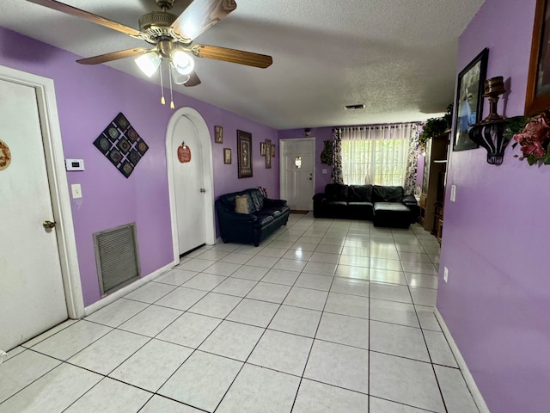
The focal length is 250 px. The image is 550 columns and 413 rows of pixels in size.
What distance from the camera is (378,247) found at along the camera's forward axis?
416 centimetres

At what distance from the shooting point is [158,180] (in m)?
3.13

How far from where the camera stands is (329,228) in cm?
541

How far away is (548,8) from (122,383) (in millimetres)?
2821

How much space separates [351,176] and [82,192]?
19.1ft

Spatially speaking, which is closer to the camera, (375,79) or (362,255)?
(375,79)

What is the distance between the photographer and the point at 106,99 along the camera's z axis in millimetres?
2461

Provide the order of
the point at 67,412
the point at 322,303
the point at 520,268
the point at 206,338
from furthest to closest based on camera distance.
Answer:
the point at 322,303 > the point at 206,338 > the point at 67,412 > the point at 520,268

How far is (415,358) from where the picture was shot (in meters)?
1.78

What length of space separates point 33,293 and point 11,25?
6.50 ft

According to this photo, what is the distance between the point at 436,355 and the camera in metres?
1.81

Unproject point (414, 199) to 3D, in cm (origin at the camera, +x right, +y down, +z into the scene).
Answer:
(305, -16, 555)

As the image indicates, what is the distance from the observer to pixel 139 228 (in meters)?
2.89

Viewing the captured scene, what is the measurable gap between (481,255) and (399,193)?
16.6 feet

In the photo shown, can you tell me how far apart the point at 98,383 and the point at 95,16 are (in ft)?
6.94

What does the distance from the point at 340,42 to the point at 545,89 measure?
147 cm

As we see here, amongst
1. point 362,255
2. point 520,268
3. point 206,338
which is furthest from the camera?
point 362,255

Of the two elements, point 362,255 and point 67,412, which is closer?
point 67,412

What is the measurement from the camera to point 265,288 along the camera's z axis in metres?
2.82

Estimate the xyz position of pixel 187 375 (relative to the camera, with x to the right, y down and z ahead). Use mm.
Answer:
(-573, 1109, 1668)

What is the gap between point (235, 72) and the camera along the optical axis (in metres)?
2.67

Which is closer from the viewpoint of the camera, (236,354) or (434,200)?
(236,354)

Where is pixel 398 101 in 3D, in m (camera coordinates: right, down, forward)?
(1.91, -1.63, 3.94)
